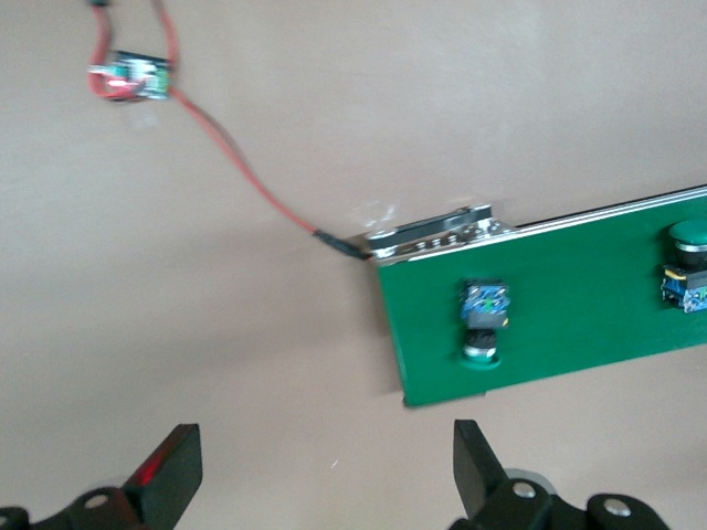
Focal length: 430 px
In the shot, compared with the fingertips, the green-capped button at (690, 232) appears higher.
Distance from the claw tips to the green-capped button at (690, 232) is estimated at 0.380 m.
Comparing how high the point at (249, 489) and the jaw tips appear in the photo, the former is lower.
